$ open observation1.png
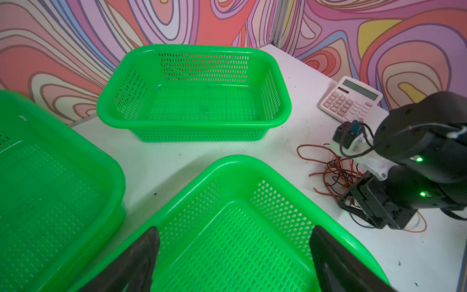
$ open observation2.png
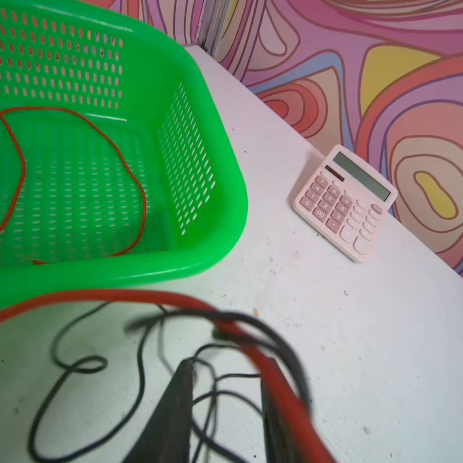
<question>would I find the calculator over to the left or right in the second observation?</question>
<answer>right</answer>
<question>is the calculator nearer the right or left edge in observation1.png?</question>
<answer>right</answer>
